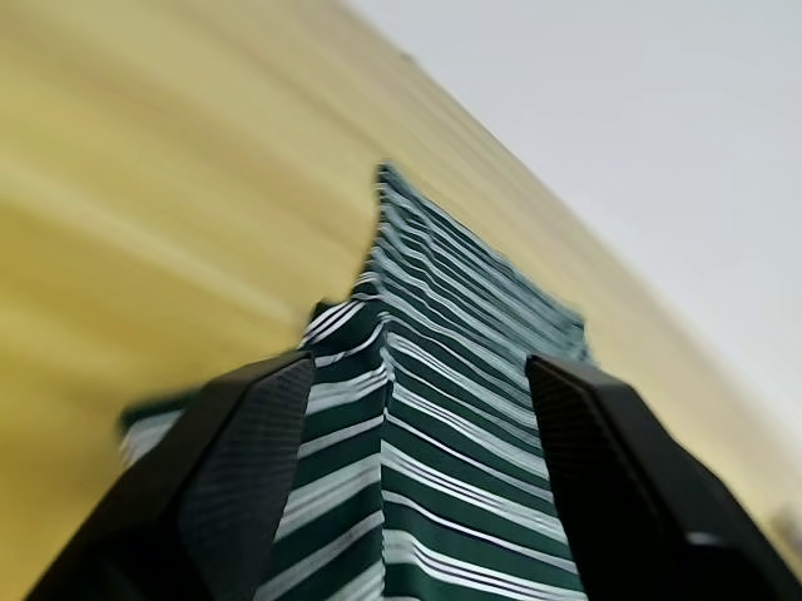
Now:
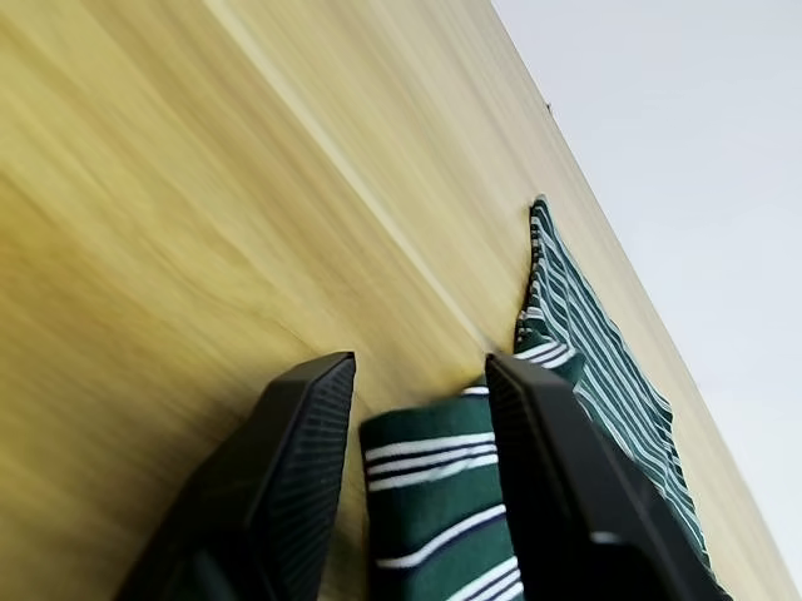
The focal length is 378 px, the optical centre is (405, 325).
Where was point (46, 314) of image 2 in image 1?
out of view
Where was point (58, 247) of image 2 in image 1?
out of view
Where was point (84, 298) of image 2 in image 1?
out of view
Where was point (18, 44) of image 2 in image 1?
out of view
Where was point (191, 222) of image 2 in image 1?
out of view
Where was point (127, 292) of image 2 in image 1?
out of view
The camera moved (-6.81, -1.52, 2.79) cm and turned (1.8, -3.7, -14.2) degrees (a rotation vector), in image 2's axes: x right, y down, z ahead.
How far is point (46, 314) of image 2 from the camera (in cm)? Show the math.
In image 1: out of view, so can't triangulate
Depth: about 6.1 cm
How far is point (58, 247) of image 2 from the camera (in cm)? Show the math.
In image 1: out of view, so can't triangulate
Depth: about 6.5 cm
